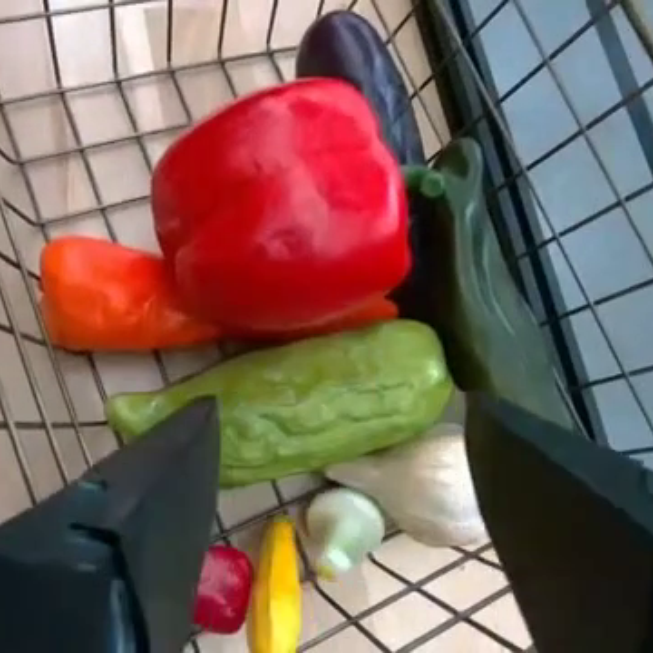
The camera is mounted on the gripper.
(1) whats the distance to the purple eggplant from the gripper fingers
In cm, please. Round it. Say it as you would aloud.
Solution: seventeen centimetres
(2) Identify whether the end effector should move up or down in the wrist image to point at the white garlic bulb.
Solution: down
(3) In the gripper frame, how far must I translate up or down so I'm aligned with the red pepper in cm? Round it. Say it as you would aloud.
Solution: three centimetres up
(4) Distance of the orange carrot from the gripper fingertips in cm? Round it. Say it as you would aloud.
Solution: twelve centimetres
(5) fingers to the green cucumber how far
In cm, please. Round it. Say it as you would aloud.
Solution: ten centimetres
